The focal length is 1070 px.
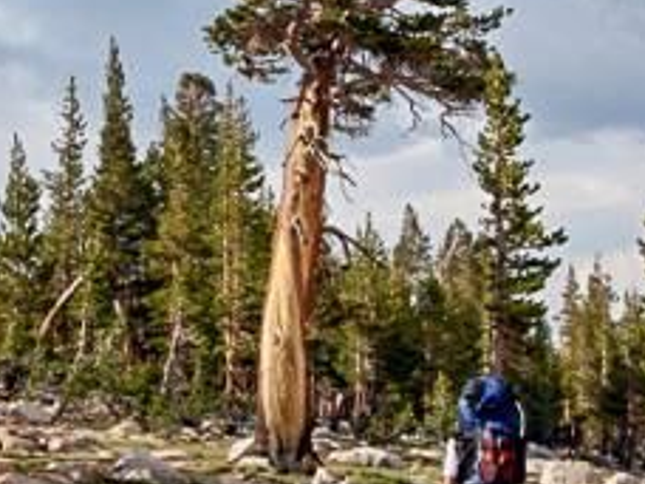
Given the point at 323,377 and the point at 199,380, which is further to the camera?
the point at 323,377

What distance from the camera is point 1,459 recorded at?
23.7 meters

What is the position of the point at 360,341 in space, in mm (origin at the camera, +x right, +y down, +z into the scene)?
(2173, 5849, 64760)

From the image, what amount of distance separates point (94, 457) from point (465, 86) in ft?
43.2

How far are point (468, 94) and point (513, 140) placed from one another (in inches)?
819

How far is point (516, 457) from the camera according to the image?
1000 centimetres

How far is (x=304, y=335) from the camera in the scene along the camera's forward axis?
25.4 m

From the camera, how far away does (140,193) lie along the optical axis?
6231 centimetres

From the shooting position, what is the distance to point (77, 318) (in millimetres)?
62743

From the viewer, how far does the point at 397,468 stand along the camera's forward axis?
3491 centimetres

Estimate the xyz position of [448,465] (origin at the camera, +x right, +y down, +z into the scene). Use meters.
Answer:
(1.13, 2.03, 10.03)

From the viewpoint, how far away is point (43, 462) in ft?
78.7

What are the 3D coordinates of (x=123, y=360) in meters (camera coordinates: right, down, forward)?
(-9.39, 5.54, 50.13)

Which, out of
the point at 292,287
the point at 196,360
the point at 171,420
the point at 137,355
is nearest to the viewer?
the point at 292,287

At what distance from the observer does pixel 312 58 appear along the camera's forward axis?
25584 mm

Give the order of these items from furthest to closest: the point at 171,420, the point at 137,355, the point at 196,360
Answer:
the point at 137,355
the point at 196,360
the point at 171,420

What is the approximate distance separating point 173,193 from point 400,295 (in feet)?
67.2

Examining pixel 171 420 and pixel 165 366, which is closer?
pixel 171 420

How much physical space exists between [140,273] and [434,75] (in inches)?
1547

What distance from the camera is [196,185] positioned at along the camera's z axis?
5919cm

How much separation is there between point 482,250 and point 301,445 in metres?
23.7

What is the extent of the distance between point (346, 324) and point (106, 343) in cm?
1797

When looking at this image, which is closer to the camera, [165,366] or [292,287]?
[292,287]
